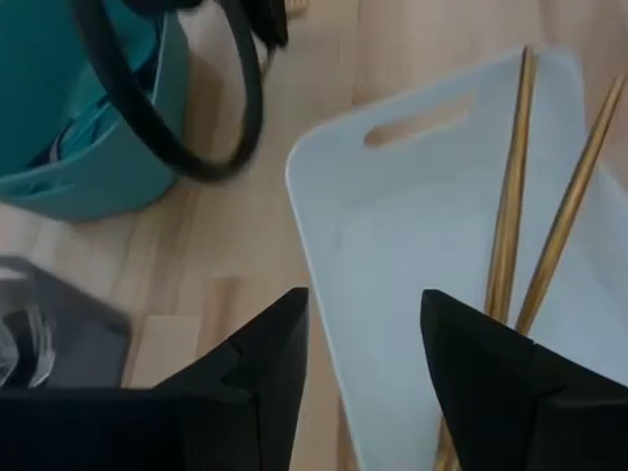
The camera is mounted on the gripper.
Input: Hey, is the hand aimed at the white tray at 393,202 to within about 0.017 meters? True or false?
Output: false
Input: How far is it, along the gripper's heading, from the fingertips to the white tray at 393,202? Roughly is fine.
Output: Something like 0.16 meters.
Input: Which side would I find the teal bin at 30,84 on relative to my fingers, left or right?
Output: Left, I think.
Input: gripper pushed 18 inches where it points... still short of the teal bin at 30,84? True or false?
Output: false
